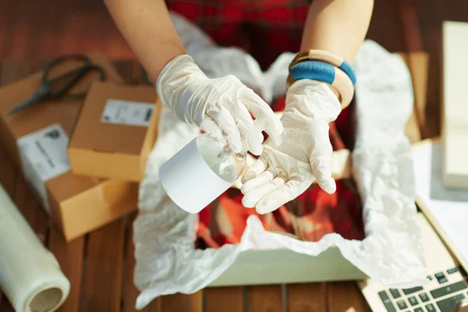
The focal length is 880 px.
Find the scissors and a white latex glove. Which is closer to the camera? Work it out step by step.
Scissors: at (61, 81), depth: about 149.8 cm
White latex glove: at (296, 150), depth: about 123.0 cm
Depths: 123.0 < 149.8
Closer: white latex glove
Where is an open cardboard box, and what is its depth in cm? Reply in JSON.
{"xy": [332, 256], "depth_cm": 128.0}
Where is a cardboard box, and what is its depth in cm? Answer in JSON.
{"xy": [115, 132], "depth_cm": 137.2}
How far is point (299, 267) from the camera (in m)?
1.299
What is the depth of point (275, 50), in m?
1.670
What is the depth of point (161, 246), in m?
1.342
